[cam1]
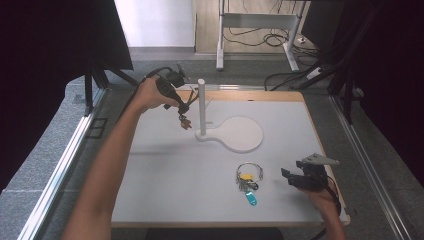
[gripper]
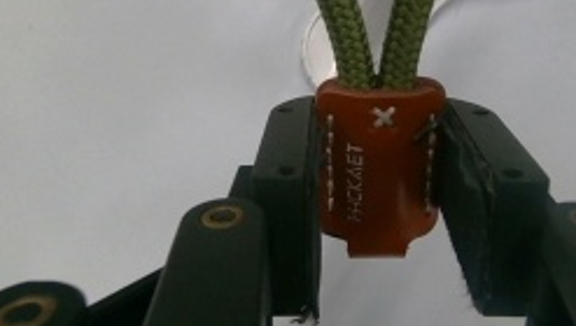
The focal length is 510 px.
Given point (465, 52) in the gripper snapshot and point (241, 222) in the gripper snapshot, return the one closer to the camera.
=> It looks like point (241, 222) in the gripper snapshot is nearer.
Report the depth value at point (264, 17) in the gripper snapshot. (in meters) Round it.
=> Close to 0.27 meters.
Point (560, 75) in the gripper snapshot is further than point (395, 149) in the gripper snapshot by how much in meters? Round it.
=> Looks like 0.17 meters.
